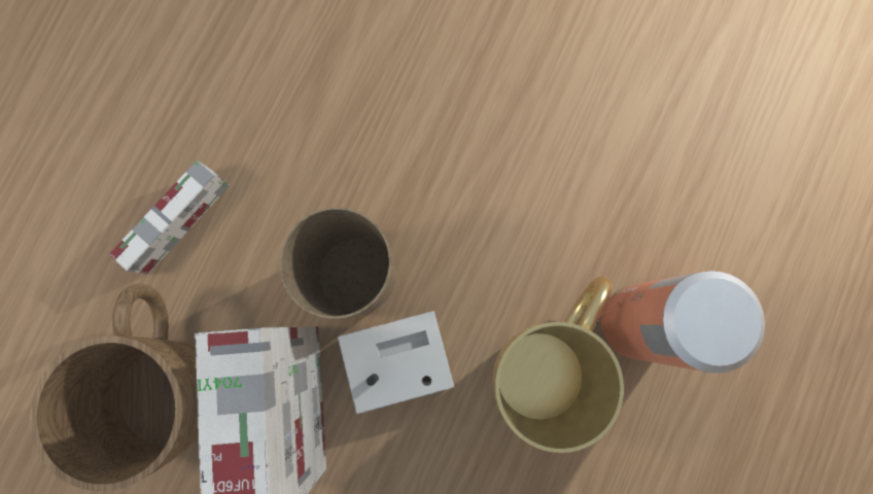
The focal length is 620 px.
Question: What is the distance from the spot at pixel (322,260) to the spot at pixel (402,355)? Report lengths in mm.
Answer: 93

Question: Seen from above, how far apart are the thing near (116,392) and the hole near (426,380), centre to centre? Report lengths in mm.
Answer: 183

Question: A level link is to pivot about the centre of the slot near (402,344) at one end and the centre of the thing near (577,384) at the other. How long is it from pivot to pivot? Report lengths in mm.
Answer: 100

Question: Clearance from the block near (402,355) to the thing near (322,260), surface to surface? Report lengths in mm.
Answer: 10

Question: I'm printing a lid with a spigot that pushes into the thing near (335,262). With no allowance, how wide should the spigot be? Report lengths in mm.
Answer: 62

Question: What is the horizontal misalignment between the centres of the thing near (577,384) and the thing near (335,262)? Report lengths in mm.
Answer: 150

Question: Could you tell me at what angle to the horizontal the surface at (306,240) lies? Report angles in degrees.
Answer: 88

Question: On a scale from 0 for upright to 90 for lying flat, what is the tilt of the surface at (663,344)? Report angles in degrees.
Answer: 0

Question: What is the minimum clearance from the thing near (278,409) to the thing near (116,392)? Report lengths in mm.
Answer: 31

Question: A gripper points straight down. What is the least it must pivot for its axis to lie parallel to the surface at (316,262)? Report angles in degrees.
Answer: 4

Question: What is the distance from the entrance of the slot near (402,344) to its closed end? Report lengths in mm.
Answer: 8

